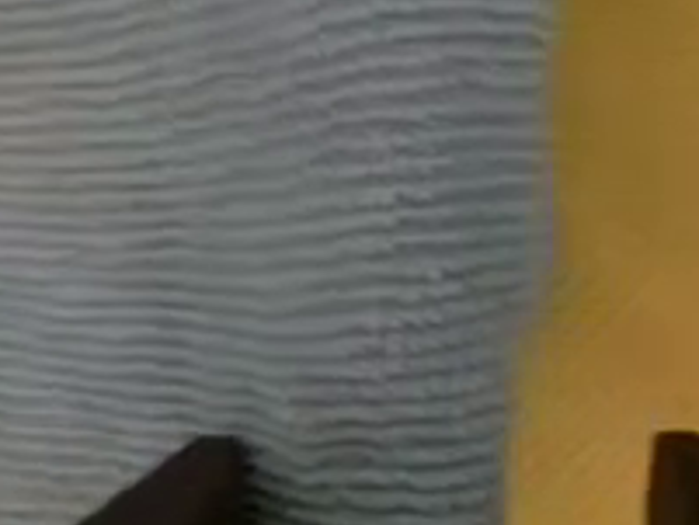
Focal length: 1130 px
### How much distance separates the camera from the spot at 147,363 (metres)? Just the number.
0.112

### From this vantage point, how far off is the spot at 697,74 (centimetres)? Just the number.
12.0

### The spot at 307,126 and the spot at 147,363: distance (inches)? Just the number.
1.2

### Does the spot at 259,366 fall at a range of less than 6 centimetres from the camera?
No

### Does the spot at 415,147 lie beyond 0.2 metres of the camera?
No

